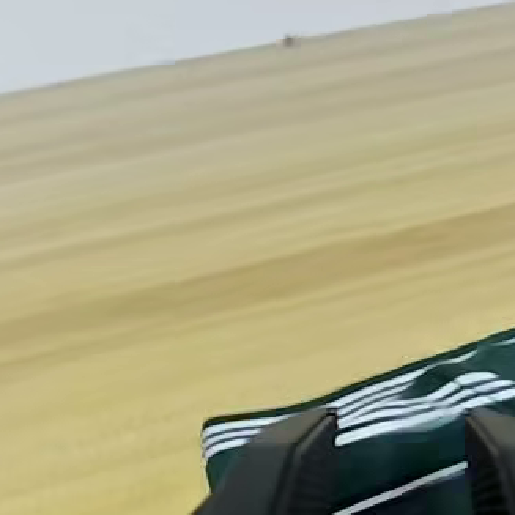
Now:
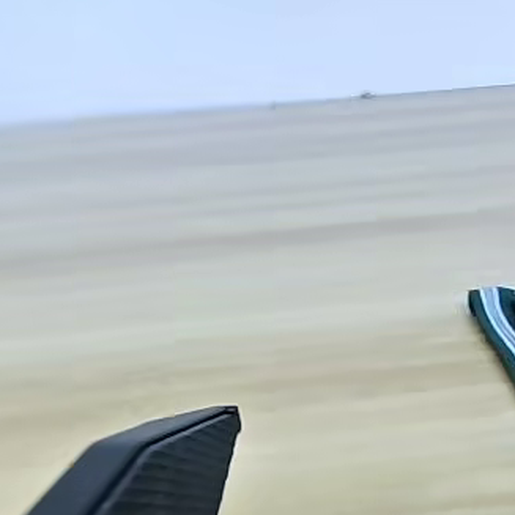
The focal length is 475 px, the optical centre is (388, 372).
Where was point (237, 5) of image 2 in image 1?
out of view
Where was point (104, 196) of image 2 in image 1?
out of view
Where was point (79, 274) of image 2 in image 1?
out of view
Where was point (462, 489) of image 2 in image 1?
out of view
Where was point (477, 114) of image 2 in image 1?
[483, 63]
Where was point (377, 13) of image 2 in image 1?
out of view
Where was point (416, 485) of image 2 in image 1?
out of view
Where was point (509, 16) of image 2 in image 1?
out of view
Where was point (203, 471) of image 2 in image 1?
on the gripper
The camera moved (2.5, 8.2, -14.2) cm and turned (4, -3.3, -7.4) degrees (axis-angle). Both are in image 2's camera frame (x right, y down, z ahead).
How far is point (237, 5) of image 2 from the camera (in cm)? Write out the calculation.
Same point in image 1: out of view, so can't triangulate
Estimated depth ≈ 50.2 cm
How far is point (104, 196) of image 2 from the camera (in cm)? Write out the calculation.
Same point in image 1: out of view, so can't triangulate
Estimated depth ≈ 38.8 cm
